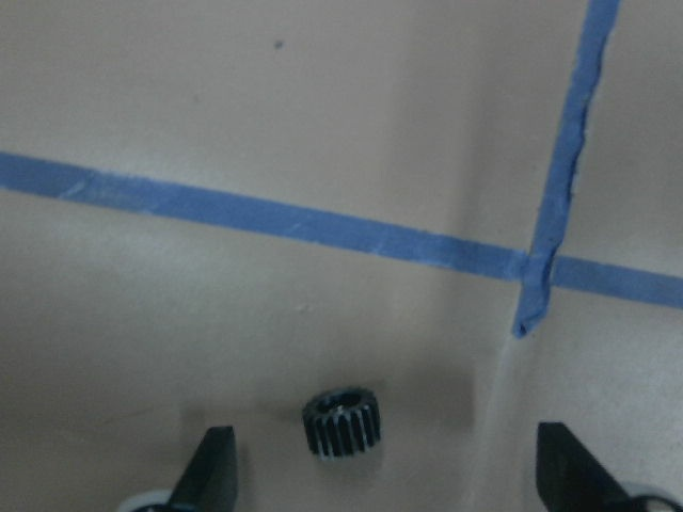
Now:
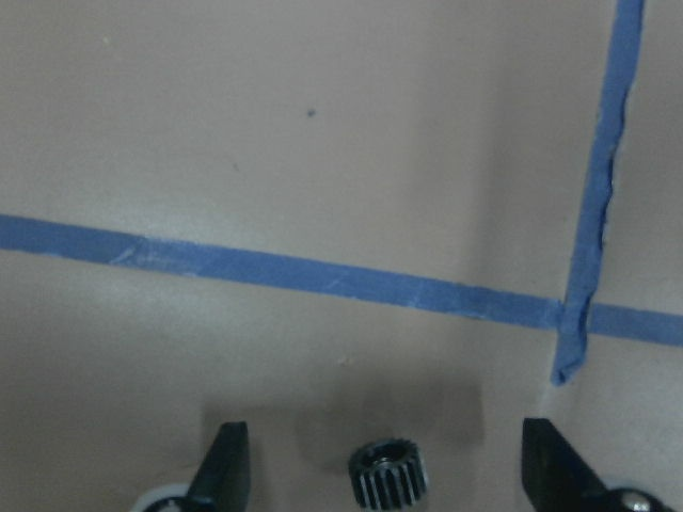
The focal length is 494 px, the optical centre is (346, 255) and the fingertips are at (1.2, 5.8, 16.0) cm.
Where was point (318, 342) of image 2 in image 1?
[277, 288]
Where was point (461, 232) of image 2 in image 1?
[428, 178]
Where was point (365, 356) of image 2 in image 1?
[325, 304]
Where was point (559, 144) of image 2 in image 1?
[533, 91]
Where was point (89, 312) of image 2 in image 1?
[36, 247]
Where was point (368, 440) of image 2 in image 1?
[325, 388]
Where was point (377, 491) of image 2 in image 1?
[329, 437]
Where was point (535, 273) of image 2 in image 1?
[501, 222]
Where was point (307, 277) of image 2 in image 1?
[268, 219]
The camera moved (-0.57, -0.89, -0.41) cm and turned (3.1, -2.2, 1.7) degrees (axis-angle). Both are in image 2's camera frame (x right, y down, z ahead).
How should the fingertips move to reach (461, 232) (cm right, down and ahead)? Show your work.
Same point in image 1: (428, 178)
Lens distortion: small
Corrected for the turn = (428, 178) rotated by (-3.1, 2.2, -1.7) degrees = (445, 202)
Shift in y = 202 − 232 = -30 px
Pixels from centre = 202 − 255 = -53 px
Depth = (focal length × move down − pixels from centre × move ahead) ÷ shift = (494 × (-0.89) − (-53) × (-0.41)) ÷ (-30) = (-439.66 − 21.73) ÷ (-30) = -461.39 ÷ (-30) = 15.4 cm
Right of the camera = (x − centre x) × depth ÷ focal length = (461 − 346) × 15.4 ÷ 494 = 3.6 cm
Down from the camera = (y − centre y) × depth ÷ focal length = (232 − 255) × 15.4 ÷ 494 = -0.7 cm
Offset = (right, down, depth) − fingertips = (3.6, -0.7, 15.4) − (1.2, 5.8, 16.0) = (2.4, -6.5, -0.6) cm
Between the fingers? no
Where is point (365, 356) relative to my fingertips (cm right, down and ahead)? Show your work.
Same point in image 1: (325, 304)
Lens distortion: small
Corrected for the turn = (325, 304) rotated by (-3.1, 2.2, -1.7) degrees = (346, 331)
Shift in y = 331 − 356 = -25 px
Pixels from centre = 331 − 255 = 76 px
Depth = (focal length × move down − pixels from centre × move ahead) ÷ shift = (494 × (-0.89) − 76 × (-0.41)) ÷ (-25) = (-439.66 − (-31.16)) ÷ (-25) = -408.5 ÷ (-25) = 16.3 cm
Right of the camera = (x − centre x) × depth ÷ focal length = (365 − 346) × 16.3 ÷ 494 = 0.6 cm
Down from the camera = (y − centre y) × depth ÷ focal length = (356 − 255) × 16.3 ÷ 494 = 3.3 cm
Offset = (right, down, depth) − fingertips = (0.6, 3.3, 16.3) − (1.2, 5.8, 16.0) = (-0.6, -2.5, 0.3) cm
Between the fingers? no
